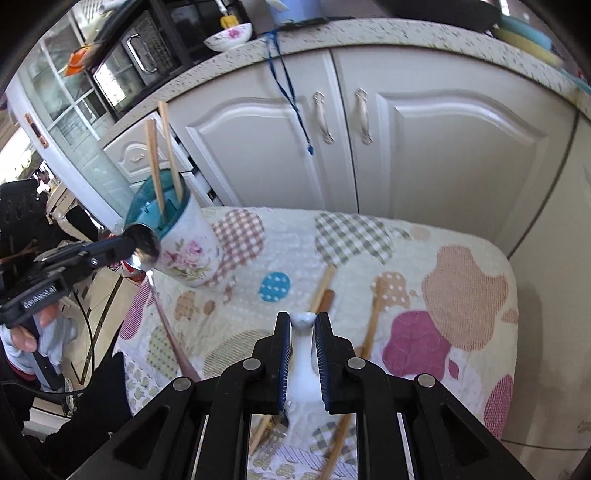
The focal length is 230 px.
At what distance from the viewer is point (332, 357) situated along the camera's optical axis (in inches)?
3.29

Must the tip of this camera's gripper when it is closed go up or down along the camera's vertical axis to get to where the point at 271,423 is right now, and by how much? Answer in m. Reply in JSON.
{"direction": "down", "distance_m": 0.133}

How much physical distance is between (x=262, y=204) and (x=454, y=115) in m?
0.55

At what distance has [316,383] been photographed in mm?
115

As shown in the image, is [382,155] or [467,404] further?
[382,155]

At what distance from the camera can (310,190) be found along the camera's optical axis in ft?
1.74

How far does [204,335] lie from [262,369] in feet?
0.76

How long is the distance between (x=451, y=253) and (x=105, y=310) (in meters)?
1.83

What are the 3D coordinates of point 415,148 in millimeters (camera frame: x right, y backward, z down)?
(209, -329, -202)

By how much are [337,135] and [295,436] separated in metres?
0.46

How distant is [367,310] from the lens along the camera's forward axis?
0.24m

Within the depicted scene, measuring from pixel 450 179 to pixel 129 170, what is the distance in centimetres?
101.6

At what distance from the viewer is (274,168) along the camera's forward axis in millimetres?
501

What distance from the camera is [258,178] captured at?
55.1 centimetres

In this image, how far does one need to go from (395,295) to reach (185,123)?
57.8 cm

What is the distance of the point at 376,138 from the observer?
1.135ft

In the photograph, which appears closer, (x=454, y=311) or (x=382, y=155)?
(x=454, y=311)

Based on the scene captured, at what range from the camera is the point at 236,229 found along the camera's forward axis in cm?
35.8

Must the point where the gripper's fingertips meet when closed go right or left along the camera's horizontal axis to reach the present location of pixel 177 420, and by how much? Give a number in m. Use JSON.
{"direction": "left", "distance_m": 0.037}

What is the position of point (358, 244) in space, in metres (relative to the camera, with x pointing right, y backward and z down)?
(0.076, -0.282, -0.022)

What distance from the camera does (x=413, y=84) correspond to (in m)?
0.23

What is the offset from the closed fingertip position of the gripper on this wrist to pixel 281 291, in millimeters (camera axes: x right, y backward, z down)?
(-21, -150, -1)

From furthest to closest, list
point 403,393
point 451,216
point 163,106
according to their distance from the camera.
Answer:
point 451,216, point 163,106, point 403,393

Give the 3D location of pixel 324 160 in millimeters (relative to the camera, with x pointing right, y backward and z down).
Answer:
(54, -436, -211)

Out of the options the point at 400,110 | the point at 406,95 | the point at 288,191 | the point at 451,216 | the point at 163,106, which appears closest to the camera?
the point at 163,106

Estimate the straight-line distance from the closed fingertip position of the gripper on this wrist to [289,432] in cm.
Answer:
15.0
